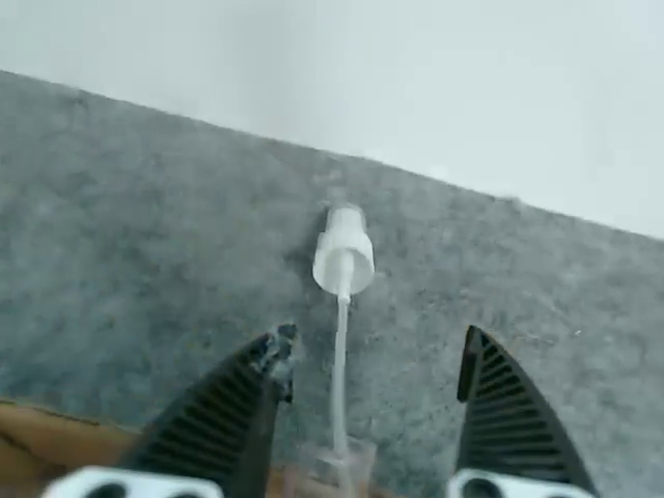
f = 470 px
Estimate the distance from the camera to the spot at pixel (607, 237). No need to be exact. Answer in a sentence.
The z-distance from the camera to the spot at pixel (607, 237) is 22 centimeters.
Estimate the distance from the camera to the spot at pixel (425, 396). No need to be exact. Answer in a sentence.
The z-distance from the camera to the spot at pixel (425, 396) is 17 centimeters.
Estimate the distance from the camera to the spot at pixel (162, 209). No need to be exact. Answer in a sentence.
The z-distance from the camera to the spot at pixel (162, 209) is 21 centimeters.
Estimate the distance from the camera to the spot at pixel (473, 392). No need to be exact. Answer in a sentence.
The z-distance from the camera to the spot at pixel (473, 392) is 10 centimeters.
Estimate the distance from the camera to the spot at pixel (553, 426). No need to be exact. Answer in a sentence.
The z-distance from the camera to the spot at pixel (553, 426) is 9 centimeters.
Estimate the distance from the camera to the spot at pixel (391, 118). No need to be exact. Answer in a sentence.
The z-distance from the camera to the spot at pixel (391, 118) is 22 centimeters.
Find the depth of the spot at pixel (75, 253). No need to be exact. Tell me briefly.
The spot at pixel (75, 253) sits 20 centimeters from the camera.
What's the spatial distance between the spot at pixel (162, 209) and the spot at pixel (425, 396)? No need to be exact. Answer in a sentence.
The real-world distance between the spot at pixel (162, 209) and the spot at pixel (425, 396) is approximately 14 centimeters.
